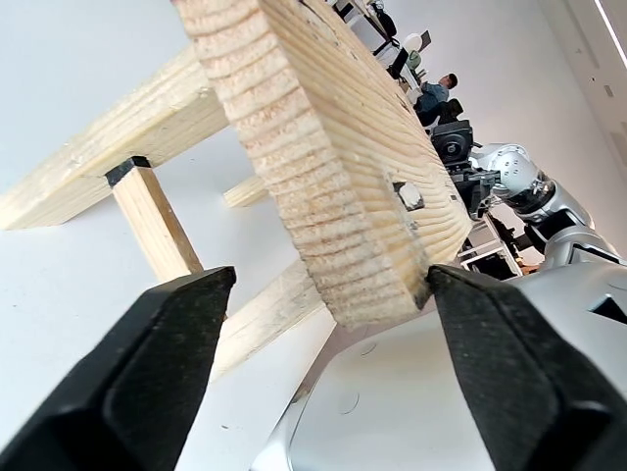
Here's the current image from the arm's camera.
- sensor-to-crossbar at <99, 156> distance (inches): 5.9
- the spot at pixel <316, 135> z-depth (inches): 3.2
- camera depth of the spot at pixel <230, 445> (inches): 10.3
